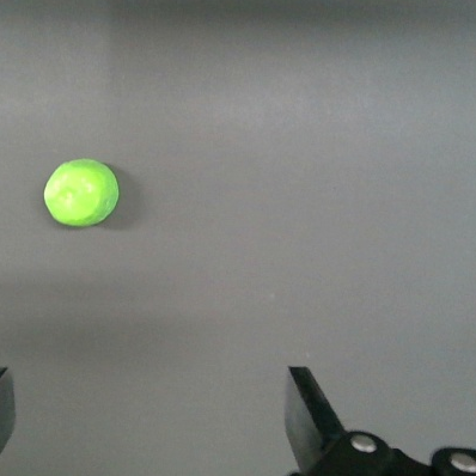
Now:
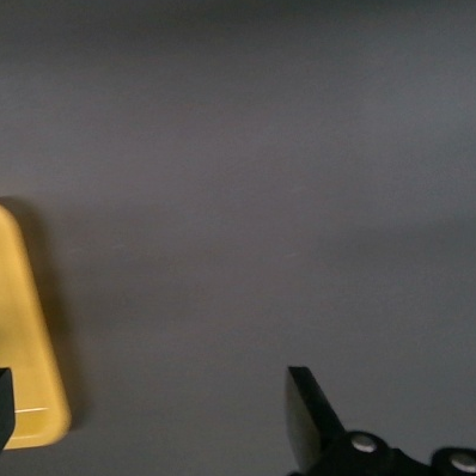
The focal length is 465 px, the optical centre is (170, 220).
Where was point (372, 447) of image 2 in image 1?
on the gripper
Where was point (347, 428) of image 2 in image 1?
on the gripper
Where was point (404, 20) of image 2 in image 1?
[141, 44]
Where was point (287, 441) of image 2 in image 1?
[26, 368]
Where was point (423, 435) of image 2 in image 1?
[135, 381]
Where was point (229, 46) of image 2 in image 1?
[15, 39]
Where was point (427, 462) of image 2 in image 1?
on the gripper
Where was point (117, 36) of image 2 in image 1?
out of view
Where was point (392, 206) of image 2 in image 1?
[122, 181]
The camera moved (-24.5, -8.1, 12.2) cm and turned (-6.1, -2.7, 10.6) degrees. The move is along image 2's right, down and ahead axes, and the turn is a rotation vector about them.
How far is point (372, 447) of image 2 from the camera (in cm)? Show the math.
Match in image 1: it moves with the camera, so can't triangulate
Depth by eye ≈ 10.1 cm
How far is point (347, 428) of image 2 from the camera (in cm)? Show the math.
Match in image 1: it moves with the camera, so can't triangulate
Depth by eye ≈ 47.3 cm
